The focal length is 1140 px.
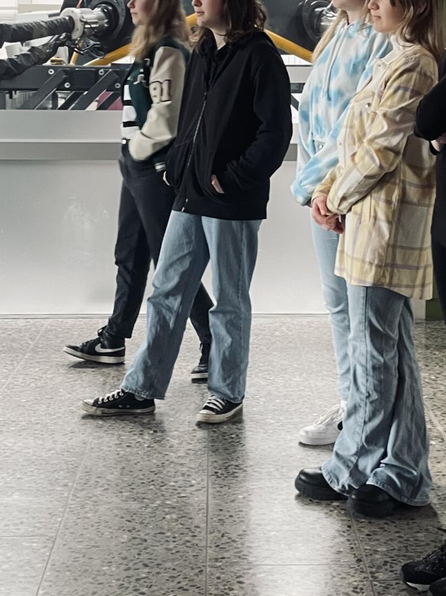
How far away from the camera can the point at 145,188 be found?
4.42m

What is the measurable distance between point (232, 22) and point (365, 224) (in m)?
1.11

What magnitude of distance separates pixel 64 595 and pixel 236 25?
1.93 m

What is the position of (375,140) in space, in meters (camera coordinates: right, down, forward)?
(0.39, -0.40, 2.91)

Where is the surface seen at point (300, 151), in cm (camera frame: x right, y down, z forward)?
(25, -46, 358)

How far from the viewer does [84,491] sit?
3.42 m

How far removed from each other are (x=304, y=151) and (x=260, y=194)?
0.82ft

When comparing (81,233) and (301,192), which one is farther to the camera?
(81,233)

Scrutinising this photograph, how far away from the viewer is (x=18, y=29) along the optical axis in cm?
551

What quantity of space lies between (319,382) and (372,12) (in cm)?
194

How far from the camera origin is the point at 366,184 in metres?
2.96

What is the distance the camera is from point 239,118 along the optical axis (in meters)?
3.74

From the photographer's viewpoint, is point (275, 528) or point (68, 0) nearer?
point (275, 528)

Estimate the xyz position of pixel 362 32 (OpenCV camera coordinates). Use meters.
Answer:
(0.40, -0.76, 3.22)

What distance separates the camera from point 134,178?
4.45 metres

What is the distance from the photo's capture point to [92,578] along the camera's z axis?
2852 mm

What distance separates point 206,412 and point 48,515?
89cm

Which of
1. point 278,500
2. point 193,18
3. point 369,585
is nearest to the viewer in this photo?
point 369,585

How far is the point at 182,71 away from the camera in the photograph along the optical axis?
170 inches

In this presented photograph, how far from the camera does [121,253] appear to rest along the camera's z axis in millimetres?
4695

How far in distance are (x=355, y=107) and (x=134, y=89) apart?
1.54 meters

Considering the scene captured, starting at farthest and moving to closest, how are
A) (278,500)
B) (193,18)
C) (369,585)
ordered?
(193,18), (278,500), (369,585)
